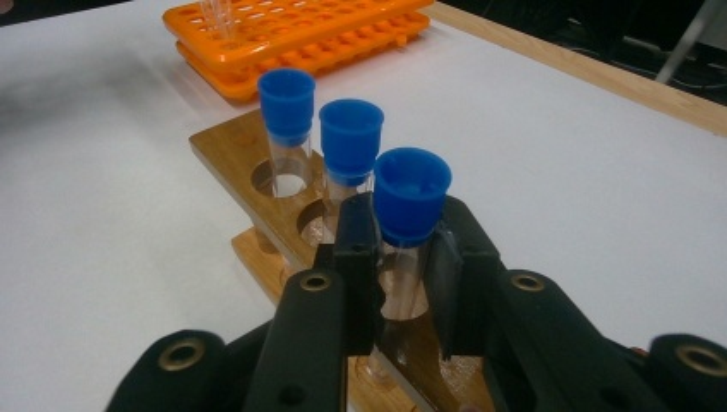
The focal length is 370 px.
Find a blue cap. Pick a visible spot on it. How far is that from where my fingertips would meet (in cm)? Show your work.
Where the fingertips would meet: at (392, 227), depth ≈ 11.2 cm
Blue cap: at (410, 203), depth ≈ 7.2 cm
Forward = object depth - fingertip depth = 7.2 - 11.2 = -4.0 cm
Right of the fingertips ≈ 0.0 cm
Down from the fingertips ≈ -0.7 cm
Total distance = √(forward² + right² + down²) = √((-4.0)² + 0.0² + (-0.7)²) = 4.1 cm
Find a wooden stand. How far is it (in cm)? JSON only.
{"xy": [427, 383], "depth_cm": 7.3}
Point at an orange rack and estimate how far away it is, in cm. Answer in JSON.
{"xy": [309, 35], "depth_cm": 31.2}
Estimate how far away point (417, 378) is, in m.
0.07
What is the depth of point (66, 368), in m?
0.17
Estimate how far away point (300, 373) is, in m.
0.05
